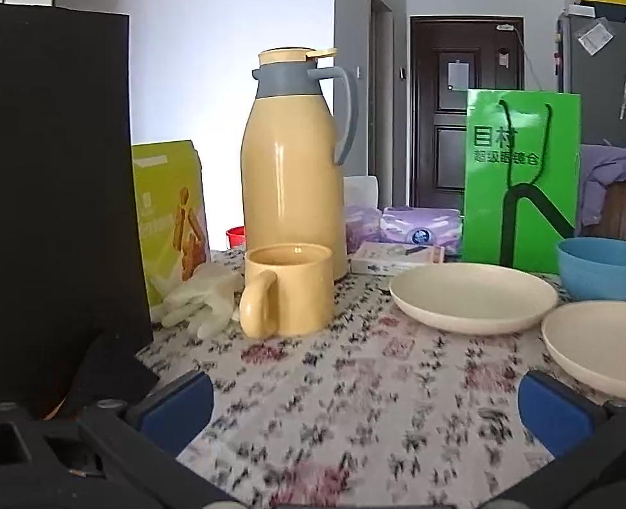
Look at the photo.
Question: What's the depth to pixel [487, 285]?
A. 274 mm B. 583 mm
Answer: B. 583 mm

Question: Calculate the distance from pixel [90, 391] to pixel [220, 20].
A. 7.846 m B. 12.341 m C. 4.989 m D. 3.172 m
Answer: D. 3.172 m

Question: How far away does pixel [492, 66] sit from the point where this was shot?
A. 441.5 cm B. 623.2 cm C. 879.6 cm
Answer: A. 441.5 cm

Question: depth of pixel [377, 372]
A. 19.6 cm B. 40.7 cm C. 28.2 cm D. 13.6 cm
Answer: B. 40.7 cm

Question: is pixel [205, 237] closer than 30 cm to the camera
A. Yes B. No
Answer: B. No

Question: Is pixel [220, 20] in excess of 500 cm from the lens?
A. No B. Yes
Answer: A. No

